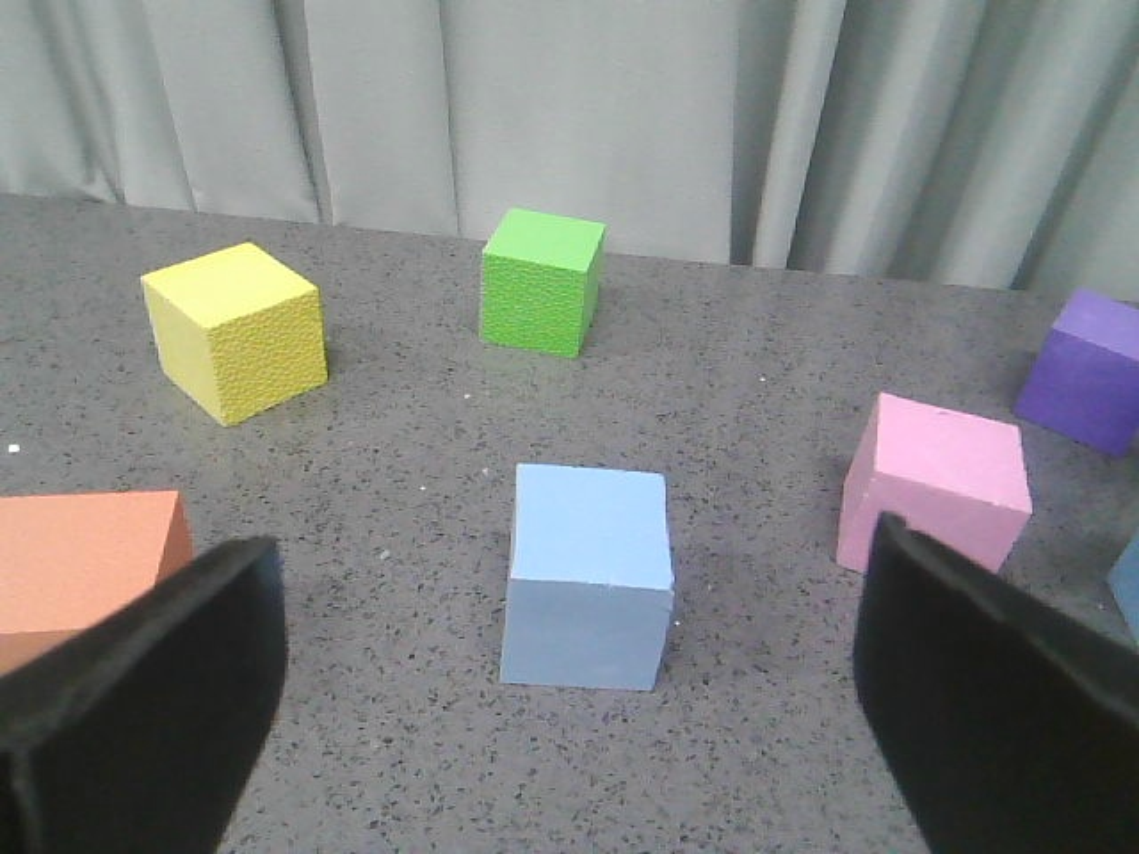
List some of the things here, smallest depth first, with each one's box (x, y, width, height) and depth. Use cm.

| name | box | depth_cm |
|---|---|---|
| orange cube | [0, 491, 192, 183] | 28.9 |
| light blue cube | [500, 464, 173, 226] | 30.4 |
| pink cube | [836, 393, 196, 178] | 36.6 |
| yellow cube | [142, 244, 185, 181] | 41.9 |
| purple cube | [1014, 290, 125, 165] | 47.9 |
| green cube | [481, 208, 124, 150] | 48.5 |
| white curtain | [0, 0, 1139, 299] | 60.9 |

